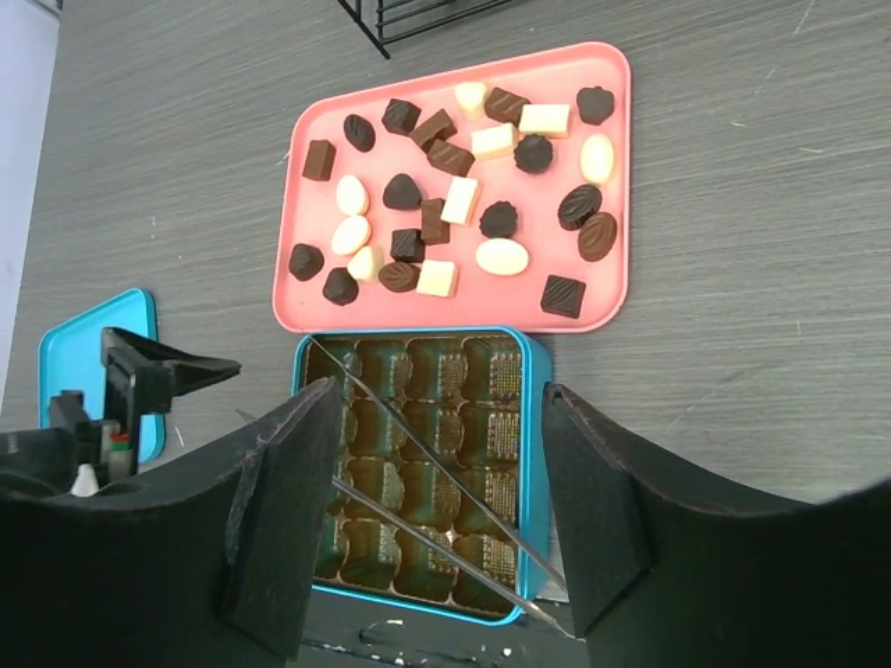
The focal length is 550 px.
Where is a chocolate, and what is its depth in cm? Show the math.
Location: (564, 292)
Edges: (543, 292), (581, 301)
Apparent size = sqrt((581 - 543)**2 + (301 - 292)**2) = 39 px
True size ~ 2.7 cm
Depth = focal length * true size / apparent size = 550 * 2.7 / 39 = 38.1 cm
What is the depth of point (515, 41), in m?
0.443
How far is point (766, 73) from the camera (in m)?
0.360
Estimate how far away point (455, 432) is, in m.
0.396
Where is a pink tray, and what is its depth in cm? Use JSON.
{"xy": [543, 77], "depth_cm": 42.5}
